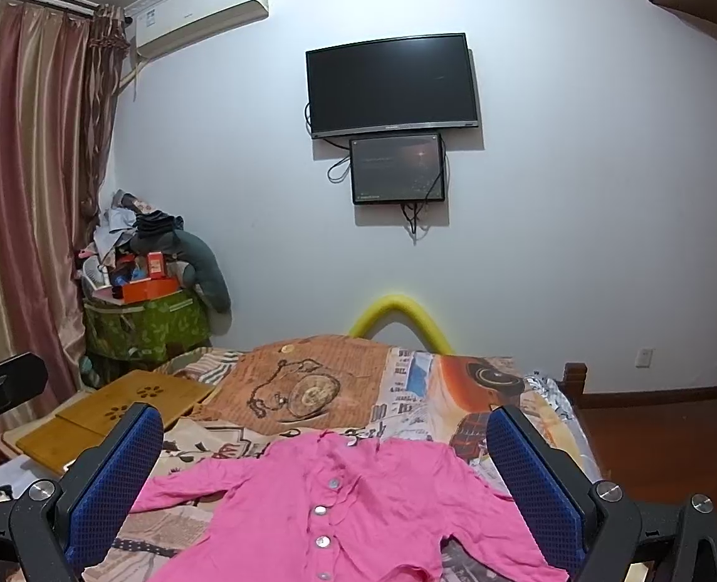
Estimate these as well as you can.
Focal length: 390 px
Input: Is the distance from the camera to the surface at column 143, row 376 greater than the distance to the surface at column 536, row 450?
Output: yes
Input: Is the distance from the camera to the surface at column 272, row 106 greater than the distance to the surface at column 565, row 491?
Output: yes
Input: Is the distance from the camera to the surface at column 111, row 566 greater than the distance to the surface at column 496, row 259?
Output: no
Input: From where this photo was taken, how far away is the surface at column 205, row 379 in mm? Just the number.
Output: 1086
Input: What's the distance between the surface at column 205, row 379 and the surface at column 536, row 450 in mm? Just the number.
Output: 1144
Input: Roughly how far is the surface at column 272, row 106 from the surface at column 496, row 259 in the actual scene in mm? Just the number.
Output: 1244
